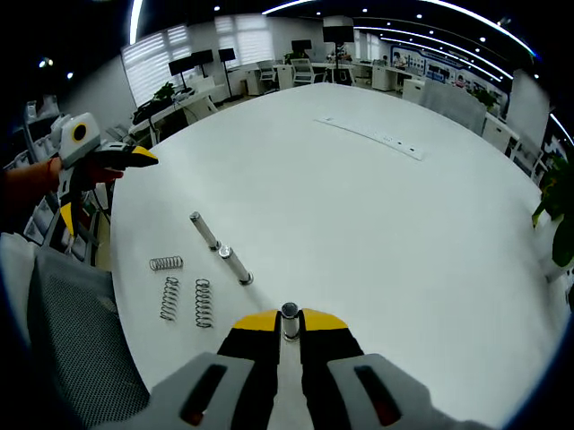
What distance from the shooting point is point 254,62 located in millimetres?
3541

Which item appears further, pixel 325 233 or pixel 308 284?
pixel 325 233

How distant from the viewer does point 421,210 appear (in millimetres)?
226

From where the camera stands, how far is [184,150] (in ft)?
1.451

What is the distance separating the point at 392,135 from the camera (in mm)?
378

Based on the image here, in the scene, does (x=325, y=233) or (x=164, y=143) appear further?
(x=164, y=143)

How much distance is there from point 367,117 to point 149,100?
15.082ft

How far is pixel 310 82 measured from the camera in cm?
273.0

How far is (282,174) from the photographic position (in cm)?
30.4

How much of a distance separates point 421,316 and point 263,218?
8.79 inches

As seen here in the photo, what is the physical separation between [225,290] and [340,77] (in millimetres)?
4265

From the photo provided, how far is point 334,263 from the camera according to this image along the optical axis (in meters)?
0.194

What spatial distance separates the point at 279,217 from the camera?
0.244 m

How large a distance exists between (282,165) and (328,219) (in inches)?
5.69

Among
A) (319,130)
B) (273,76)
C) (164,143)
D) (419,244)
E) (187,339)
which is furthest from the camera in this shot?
(273,76)

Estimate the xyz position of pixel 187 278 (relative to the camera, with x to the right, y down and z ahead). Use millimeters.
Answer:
(-124, 68, 197)

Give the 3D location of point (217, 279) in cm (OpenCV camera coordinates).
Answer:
(-8.2, 6.5, 19.4)
